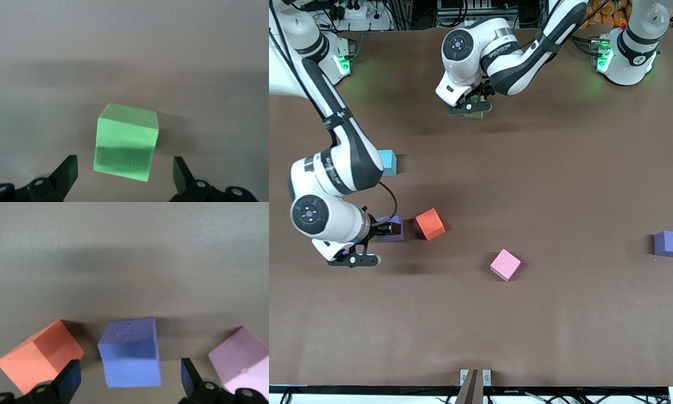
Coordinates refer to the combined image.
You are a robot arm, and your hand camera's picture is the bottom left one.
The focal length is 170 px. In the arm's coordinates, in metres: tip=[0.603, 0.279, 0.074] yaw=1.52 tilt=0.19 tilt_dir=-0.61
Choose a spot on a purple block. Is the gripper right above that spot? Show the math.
Purple block: at (129, 353)
Where the gripper would land: (133, 352)
Gap right in the image: about -0.004 m
Gap up in the image: about -0.001 m
Image right, in the arm's axes = (cos(yaw), sin(yaw)) = (cos(1.52), sin(1.52)) = (0.051, 0.999)
Image up, in the arm's axes = (-sin(yaw), cos(yaw)) = (-0.999, 0.051)
Move = gap right * image right + gap up * image up = -0.004 * (0.051, 0.999) + (-0.001) * (-0.999, 0.051) = (0.001, -0.004) m
New position = tip + move = (0.603, 0.279) + (0.001, -0.004) = (0.604, 0.275) m
Length of the move = sqrt(0.001^2 + (-0.004)^2) = 0.004 m
Lined up (within 0.02 m)? 0.004 < 0.02, so yes
